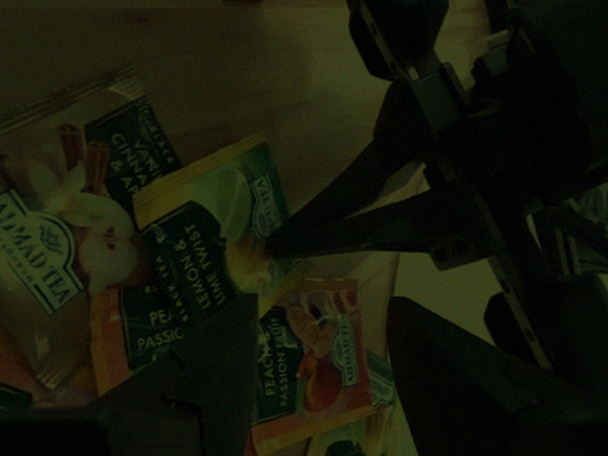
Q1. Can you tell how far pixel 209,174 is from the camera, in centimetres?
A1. About 17 centimetres.

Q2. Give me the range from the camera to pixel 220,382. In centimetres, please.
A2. About 7 centimetres.

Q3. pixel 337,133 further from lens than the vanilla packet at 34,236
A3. Yes.

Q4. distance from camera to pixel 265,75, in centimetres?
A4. About 21 centimetres.

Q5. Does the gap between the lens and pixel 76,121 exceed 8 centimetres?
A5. Yes.

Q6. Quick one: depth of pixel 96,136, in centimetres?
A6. About 14 centimetres.

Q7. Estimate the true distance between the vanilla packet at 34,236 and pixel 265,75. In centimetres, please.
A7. About 12 centimetres.

